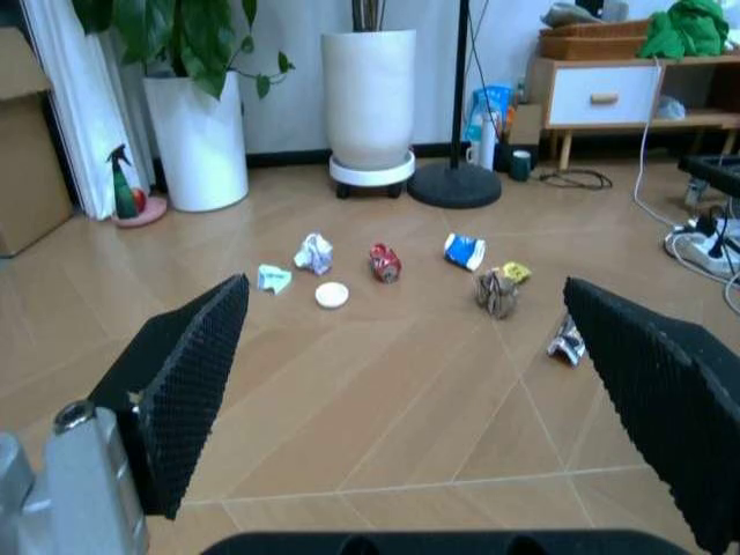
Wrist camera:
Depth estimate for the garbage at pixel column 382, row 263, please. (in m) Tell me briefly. Roughly 1.11 meters from the viewpoint.
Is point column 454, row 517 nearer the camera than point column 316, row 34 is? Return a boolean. true
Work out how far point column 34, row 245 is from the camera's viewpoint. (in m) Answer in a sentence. It's about 1.39 meters away.
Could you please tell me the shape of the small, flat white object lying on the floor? It is round, like a disc.
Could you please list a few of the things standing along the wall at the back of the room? White planters, a black pole stand, a wooden cabinet
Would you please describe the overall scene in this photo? A gripper with two dark, textured fingers is held over a light wooden floor in an indoor room. Several small pieces of litter, including crumpled paper and crushed cans, are scattered in the middle of the floor. Behind them are potted plants, a stand with a round black base and a low cabinet.
